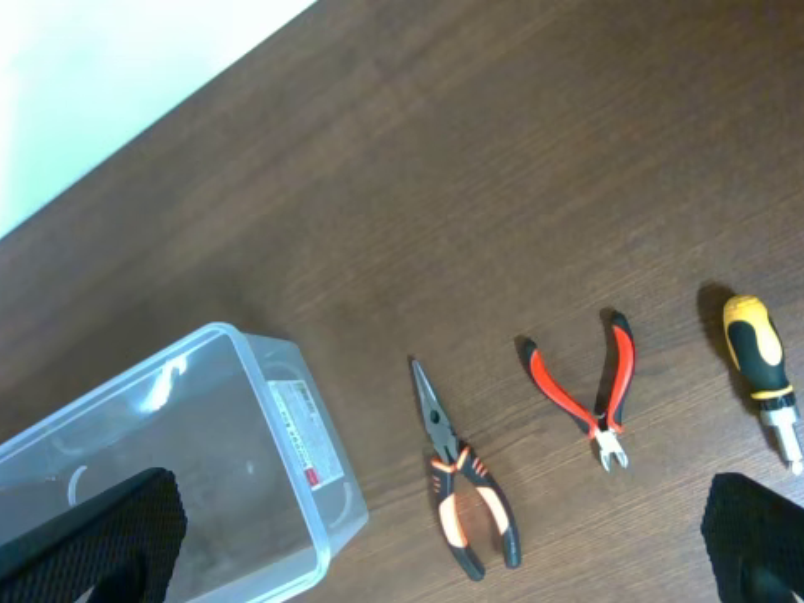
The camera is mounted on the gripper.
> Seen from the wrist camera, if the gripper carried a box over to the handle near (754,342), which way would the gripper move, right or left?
Right.
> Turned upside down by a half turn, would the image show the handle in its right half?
No.
